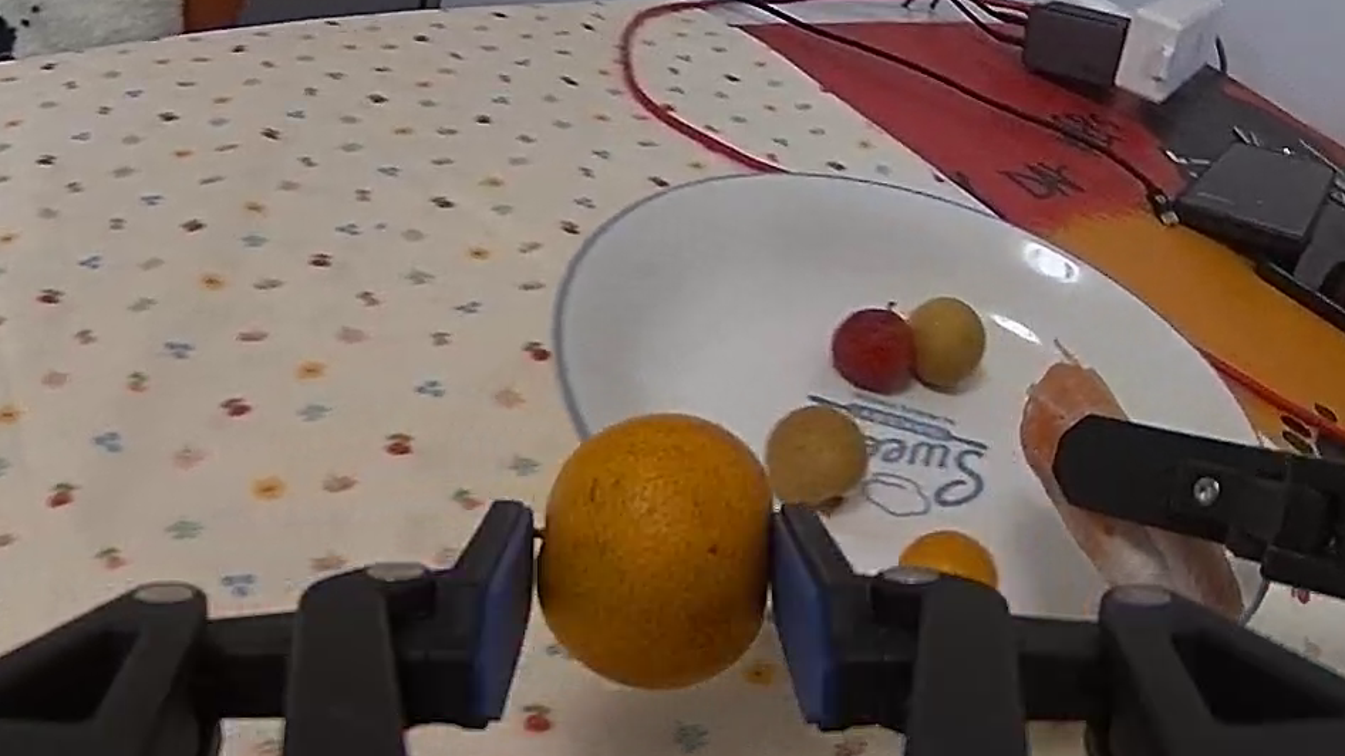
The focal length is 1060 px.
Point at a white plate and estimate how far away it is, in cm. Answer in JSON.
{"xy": [673, 253], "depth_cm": 31.0}
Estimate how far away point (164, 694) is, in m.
0.077
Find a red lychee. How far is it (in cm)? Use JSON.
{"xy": [872, 348], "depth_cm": 30.7}
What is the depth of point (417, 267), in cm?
33.3
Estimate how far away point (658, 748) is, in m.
0.206
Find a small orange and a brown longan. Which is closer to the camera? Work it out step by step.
Small orange: pixel (654, 552), depth ≈ 13.5 cm
Brown longan: pixel (946, 341), depth ≈ 31.2 cm
Depths: 13.5 < 31.2
Answer: small orange
